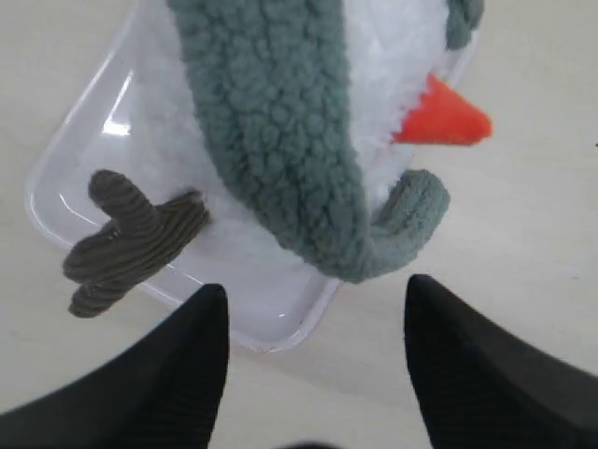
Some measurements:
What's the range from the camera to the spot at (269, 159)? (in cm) Close to 11.4 cm.
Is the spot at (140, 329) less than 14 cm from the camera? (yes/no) no
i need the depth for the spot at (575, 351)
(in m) About 0.321 m.
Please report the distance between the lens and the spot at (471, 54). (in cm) Its depth is about 30.6 cm.
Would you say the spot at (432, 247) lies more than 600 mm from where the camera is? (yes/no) no
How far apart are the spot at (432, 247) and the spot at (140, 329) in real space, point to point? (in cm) About 19.7 cm, straight-line.
